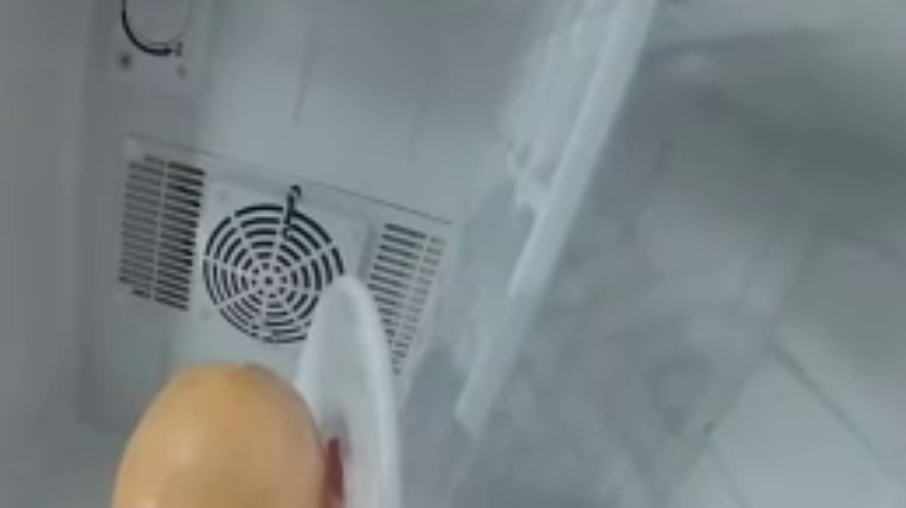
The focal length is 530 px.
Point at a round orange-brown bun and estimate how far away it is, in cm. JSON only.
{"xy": [222, 485], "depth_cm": 12.2}
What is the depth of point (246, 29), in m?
0.239
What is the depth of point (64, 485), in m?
0.313
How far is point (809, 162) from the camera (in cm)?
21.7
